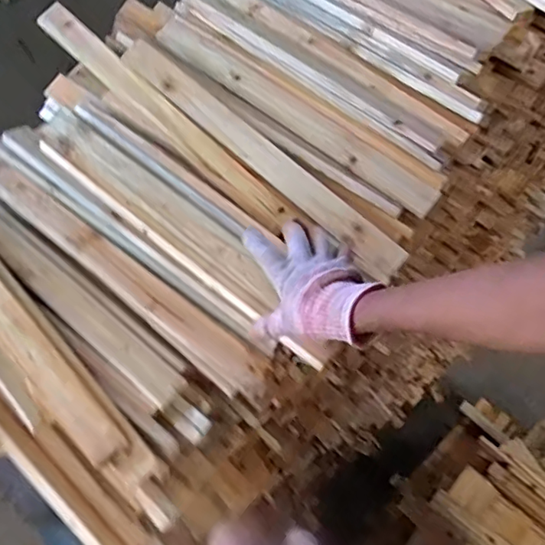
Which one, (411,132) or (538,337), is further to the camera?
(411,132)

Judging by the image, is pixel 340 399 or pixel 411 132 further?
pixel 340 399

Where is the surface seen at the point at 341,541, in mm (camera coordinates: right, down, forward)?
(219, 850, 1756)

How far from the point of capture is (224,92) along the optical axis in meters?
0.83

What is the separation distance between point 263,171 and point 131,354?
0.30 metres

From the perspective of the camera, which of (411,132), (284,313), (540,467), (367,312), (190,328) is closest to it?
(367,312)

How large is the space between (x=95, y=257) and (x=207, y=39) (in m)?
0.39

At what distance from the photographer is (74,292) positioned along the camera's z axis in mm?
722

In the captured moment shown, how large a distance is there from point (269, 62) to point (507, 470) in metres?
1.56

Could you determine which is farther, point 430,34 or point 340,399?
point 340,399

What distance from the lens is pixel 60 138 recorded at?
0.77 m

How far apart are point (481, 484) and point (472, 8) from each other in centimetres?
96.3

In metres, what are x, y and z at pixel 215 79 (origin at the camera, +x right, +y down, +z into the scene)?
(-0.086, -0.290, 0.838)

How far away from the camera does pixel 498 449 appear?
1854mm

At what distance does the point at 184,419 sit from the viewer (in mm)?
659

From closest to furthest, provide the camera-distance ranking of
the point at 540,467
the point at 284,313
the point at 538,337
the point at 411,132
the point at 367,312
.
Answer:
1. the point at 538,337
2. the point at 367,312
3. the point at 284,313
4. the point at 411,132
5. the point at 540,467

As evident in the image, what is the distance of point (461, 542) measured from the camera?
1157mm

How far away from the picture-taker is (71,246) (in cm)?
73.2

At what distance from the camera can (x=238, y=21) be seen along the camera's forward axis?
861mm

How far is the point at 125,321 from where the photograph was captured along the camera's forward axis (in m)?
0.71

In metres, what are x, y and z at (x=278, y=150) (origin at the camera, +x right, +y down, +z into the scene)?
(0.008, -0.167, 0.759)

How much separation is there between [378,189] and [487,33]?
30.8 cm

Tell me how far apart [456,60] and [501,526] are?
955 millimetres
